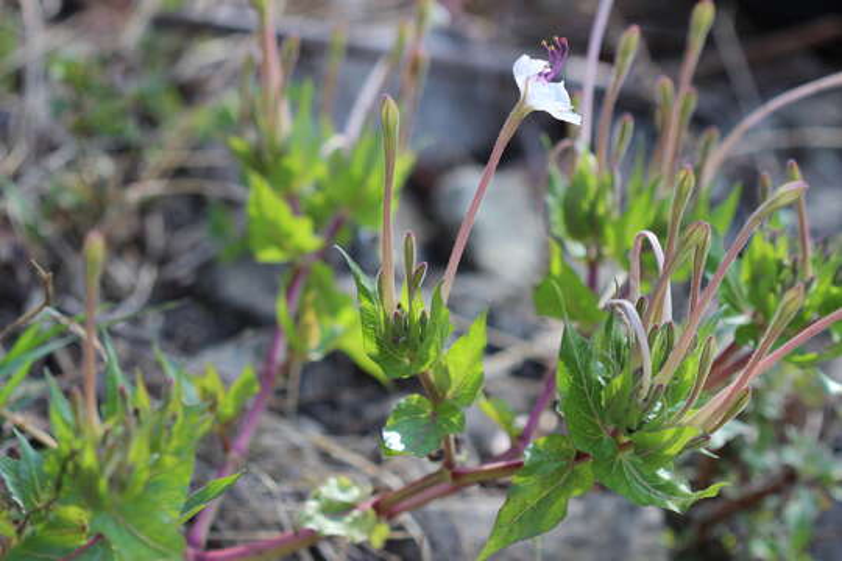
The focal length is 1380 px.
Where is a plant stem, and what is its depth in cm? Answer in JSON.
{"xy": [265, 387], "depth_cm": 66.2}
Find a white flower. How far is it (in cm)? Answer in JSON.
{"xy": [544, 84], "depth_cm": 48.5}
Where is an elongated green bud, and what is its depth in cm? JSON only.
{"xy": [389, 194], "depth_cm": 48.7}
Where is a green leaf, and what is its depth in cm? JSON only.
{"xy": [582, 395], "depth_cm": 49.4}
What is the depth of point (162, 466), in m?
0.481
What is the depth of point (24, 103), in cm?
88.3
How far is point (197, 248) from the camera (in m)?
0.870
